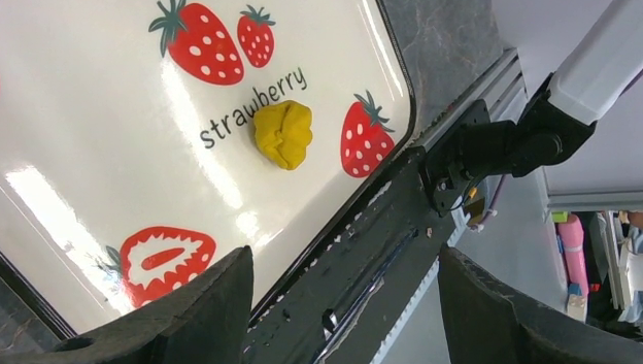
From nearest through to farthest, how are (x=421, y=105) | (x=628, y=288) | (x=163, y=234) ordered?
(x=163, y=234) < (x=421, y=105) < (x=628, y=288)

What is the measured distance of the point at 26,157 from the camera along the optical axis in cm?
21.0

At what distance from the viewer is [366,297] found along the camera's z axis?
0.383 meters

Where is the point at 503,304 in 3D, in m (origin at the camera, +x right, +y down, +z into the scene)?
(0.038, 0.025, 0.089)

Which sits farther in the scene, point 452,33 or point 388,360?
point 452,33

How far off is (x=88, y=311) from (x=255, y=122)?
0.145 m

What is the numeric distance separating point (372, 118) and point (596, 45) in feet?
0.664

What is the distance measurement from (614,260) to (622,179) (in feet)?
1.871

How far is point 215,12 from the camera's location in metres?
0.292

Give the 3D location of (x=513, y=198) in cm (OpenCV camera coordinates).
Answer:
(29.9, 2.5, 67.3)

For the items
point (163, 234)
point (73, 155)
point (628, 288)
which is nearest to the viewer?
point (73, 155)

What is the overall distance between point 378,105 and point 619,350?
0.371m

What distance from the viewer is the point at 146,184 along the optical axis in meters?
0.250

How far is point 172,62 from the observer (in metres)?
0.266

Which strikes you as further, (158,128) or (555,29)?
(555,29)

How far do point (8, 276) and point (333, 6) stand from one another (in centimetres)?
29.8

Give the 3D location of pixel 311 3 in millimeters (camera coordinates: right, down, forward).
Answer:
(-7, -141, 359)

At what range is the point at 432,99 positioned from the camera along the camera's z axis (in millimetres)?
504

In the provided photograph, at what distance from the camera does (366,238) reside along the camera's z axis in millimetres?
393

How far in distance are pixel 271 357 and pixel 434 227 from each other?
24.6 cm

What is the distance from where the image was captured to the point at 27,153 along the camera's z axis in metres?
0.211

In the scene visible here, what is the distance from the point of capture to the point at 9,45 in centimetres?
20.9

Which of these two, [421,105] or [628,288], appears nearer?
[421,105]
